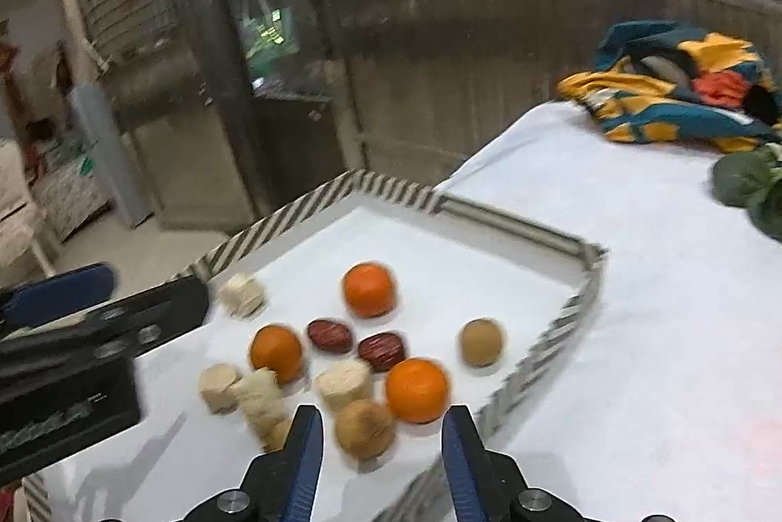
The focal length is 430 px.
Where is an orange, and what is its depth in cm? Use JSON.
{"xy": [417, 389], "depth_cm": 19.2}
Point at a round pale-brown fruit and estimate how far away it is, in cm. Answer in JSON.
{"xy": [366, 428], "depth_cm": 18.7}
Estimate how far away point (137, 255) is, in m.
2.171
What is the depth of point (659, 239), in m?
0.278
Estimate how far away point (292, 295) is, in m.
0.300
